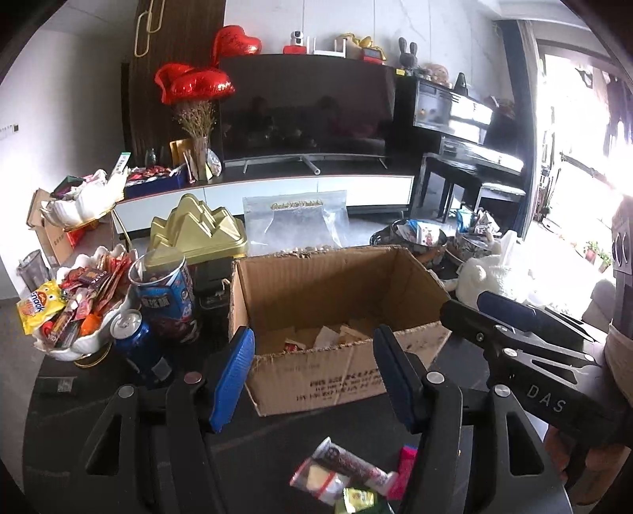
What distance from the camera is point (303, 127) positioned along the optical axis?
138.5 centimetres

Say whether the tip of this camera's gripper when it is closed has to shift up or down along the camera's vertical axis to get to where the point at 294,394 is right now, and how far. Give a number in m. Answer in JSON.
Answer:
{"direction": "down", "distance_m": 0.100}

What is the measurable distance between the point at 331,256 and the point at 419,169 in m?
1.47

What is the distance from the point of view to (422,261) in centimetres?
50.6

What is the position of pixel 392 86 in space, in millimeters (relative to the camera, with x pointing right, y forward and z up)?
(553, 1284, 1279)

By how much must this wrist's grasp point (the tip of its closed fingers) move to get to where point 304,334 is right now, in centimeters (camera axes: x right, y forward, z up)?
(-1.4, 24.8, -7.0)

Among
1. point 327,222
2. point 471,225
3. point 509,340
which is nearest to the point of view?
point 509,340

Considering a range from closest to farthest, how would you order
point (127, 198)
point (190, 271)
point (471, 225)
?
1. point (190, 271)
2. point (471, 225)
3. point (127, 198)

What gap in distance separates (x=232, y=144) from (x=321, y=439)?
5.143 ft

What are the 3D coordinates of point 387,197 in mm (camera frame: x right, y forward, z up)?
(480, 1495, 467)

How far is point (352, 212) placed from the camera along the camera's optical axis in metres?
1.52

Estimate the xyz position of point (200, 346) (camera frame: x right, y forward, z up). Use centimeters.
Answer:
(-18.7, 35.6, -12.9)

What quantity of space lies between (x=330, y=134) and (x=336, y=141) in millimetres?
66

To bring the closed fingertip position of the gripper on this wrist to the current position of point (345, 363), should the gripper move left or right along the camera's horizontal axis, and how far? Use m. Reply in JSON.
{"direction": "right", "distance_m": 0.029}

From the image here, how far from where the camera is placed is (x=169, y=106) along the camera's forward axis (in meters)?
1.10

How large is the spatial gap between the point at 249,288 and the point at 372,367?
0.19 metres

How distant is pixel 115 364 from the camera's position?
11.68 inches

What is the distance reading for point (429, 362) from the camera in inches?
10.51

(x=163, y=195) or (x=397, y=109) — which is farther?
(x=397, y=109)

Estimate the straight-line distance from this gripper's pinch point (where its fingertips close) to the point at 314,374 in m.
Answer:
0.10

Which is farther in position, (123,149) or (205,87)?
(123,149)

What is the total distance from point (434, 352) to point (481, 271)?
9.75 inches

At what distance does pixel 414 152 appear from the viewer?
142.5 cm

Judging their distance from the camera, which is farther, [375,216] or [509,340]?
[375,216]

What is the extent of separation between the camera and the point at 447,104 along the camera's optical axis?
4.258 feet

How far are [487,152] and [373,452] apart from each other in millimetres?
1968

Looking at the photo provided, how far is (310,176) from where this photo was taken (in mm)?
1301
